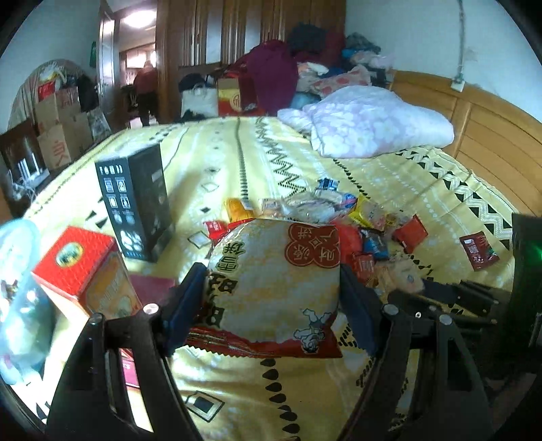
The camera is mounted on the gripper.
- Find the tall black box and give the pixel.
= x=135, y=200
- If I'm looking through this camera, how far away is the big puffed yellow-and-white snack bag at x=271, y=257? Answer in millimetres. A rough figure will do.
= 109
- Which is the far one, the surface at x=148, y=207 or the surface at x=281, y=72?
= surface at x=281, y=72
